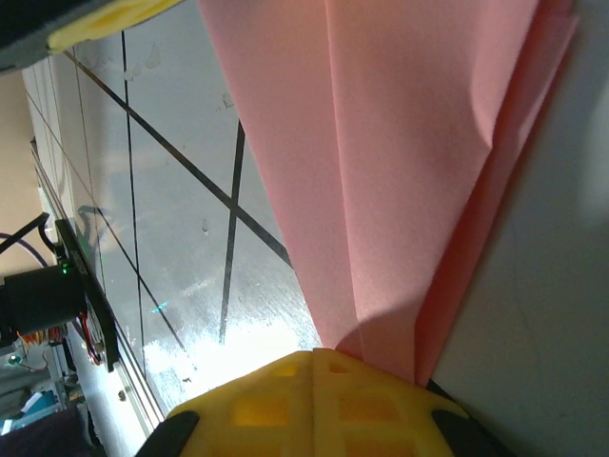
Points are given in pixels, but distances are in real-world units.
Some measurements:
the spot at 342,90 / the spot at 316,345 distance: 63 millimeters.
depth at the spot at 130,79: 165 millimeters.
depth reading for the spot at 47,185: 527 millimeters.
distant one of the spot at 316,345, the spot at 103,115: The spot at 103,115.
